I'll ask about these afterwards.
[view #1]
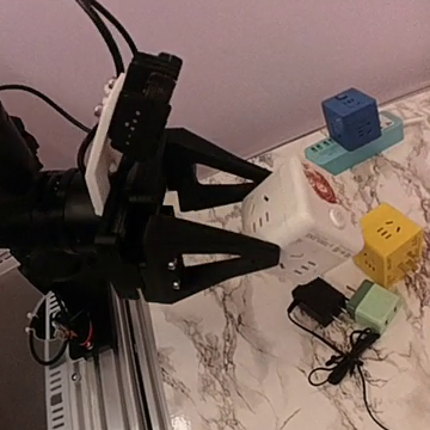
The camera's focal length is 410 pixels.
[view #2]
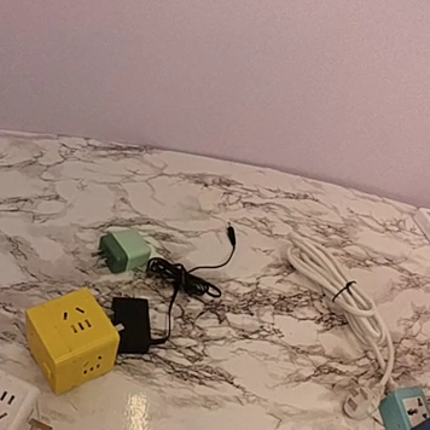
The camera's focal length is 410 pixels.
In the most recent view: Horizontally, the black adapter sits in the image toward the left.
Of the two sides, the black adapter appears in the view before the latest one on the right.
